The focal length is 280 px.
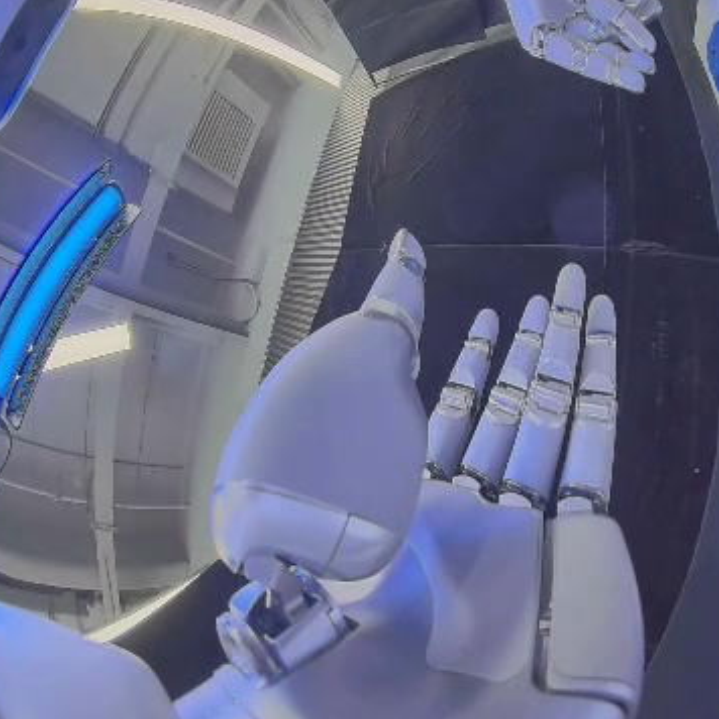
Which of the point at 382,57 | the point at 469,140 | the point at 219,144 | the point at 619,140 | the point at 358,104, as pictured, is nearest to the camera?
the point at 619,140

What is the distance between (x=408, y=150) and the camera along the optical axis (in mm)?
965

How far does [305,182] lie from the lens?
5.053 feet

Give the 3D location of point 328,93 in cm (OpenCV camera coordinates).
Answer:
(-26.7, -146.3, 153.3)

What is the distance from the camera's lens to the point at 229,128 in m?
1.697

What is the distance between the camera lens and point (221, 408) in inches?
73.43

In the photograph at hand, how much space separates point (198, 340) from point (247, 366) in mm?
663

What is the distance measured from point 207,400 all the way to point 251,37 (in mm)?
2026

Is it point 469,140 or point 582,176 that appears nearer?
point 582,176

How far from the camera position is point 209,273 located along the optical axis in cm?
193.1

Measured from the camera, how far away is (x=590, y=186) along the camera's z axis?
50.4 cm

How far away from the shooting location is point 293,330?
54.20 inches

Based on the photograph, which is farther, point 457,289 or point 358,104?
point 358,104

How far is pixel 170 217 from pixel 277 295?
1041mm

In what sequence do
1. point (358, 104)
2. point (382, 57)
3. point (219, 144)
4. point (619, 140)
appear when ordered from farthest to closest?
point (219, 144)
point (358, 104)
point (382, 57)
point (619, 140)

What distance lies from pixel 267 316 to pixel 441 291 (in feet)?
3.801

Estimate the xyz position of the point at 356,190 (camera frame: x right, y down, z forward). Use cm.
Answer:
(-2.6, -62.0, 115.8)

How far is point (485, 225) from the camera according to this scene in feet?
2.363

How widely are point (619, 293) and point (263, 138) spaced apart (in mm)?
2487

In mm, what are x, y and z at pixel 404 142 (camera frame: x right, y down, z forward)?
(176, -734, 988)

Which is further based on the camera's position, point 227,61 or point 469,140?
point 227,61

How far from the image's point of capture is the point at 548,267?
0.587 m

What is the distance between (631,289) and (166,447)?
8.092 ft
